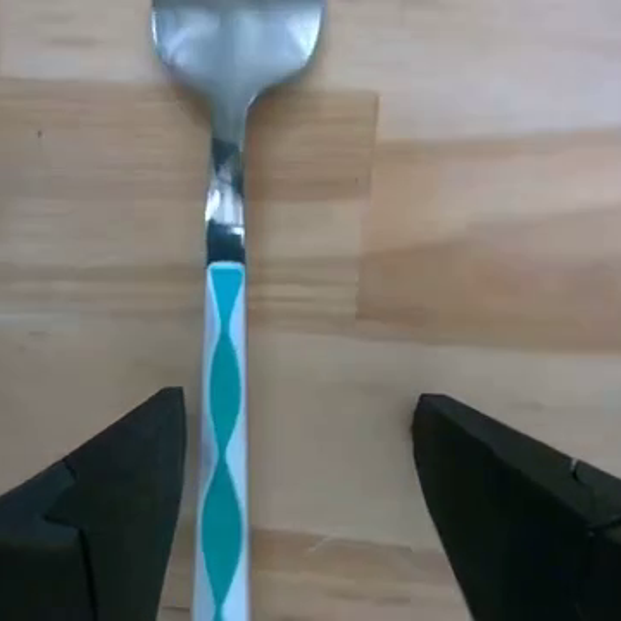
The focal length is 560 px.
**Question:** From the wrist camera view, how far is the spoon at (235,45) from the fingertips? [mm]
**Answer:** 66 mm.

